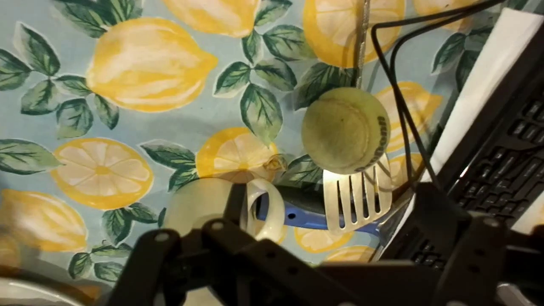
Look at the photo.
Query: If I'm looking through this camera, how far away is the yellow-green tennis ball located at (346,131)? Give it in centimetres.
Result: around 20.7 centimetres
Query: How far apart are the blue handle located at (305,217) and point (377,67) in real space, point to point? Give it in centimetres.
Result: around 14.3 centimetres
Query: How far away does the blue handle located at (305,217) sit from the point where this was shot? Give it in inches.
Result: around 11.2 inches
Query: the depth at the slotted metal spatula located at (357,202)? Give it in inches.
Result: around 11.5 inches
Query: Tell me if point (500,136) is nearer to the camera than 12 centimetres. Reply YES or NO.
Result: NO
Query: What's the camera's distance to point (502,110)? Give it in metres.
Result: around 0.265 metres
